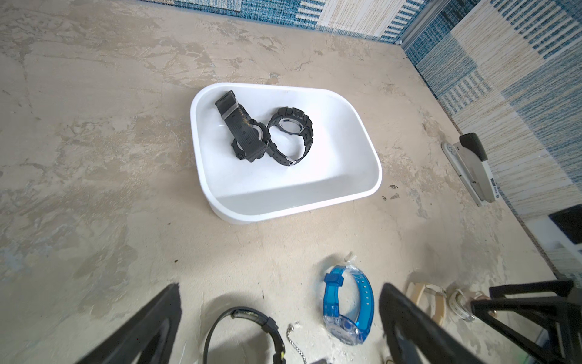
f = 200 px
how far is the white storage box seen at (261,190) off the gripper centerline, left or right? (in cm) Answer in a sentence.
The left-right offset of the white storage box seen at (261,190) with respect to the end effector is 2.6 cm to the left.
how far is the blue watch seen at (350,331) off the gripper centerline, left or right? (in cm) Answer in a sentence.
The left-right offset of the blue watch seen at (350,331) with respect to the end effector is 7.3 cm to the right.
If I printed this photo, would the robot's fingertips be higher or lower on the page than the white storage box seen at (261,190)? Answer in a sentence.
The robot's fingertips are lower in the photo.
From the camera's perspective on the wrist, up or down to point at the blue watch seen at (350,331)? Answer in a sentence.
In the camera picture, the vertical way to aim at the blue watch seen at (350,331) is down.
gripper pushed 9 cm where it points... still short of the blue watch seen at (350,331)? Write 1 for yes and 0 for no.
0
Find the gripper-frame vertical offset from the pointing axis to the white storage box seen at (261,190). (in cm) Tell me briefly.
Move the gripper 5.2 cm down.
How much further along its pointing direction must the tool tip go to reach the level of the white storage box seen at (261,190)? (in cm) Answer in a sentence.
The axial distance from the jaws to the white storage box seen at (261,190) is 17.6 cm.
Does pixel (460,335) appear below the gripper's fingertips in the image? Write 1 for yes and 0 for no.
1.
